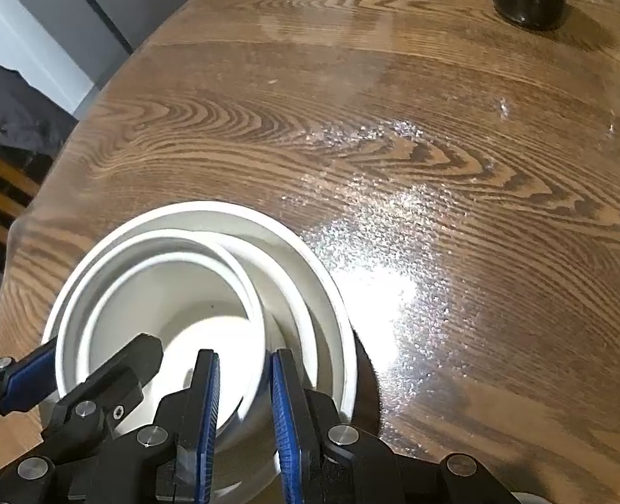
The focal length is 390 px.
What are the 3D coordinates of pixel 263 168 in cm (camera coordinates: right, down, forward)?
(-2.7, -5.0, 22.9)

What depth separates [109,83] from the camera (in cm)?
31.7

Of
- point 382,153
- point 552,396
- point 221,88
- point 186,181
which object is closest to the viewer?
point 552,396

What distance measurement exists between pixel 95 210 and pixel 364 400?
0.22m

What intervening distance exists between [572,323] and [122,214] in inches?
10.80

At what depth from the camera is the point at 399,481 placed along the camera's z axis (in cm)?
6.6

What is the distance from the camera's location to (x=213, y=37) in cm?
30.4

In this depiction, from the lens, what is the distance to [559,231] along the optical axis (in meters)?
0.17

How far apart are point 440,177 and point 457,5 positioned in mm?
176

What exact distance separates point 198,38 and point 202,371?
12.51 inches

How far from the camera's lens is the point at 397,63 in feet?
0.79

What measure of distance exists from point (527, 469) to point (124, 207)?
11.04 inches

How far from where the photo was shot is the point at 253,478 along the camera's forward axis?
11.3cm

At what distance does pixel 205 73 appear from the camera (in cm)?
28.2

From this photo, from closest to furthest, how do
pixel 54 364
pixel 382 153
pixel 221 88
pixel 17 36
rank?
pixel 54 364 → pixel 382 153 → pixel 221 88 → pixel 17 36

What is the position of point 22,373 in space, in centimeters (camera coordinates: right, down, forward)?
(-10.1, 4.4, 10.7)

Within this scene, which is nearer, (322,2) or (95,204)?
(95,204)

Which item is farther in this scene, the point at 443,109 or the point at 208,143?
the point at 208,143

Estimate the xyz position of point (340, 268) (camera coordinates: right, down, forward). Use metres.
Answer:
(0.015, 0.008, 0.193)

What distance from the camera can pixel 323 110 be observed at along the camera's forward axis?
23.7 centimetres

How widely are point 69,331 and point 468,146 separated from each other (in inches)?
8.53

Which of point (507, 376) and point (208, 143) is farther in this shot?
point (208, 143)

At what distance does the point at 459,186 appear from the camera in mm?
197
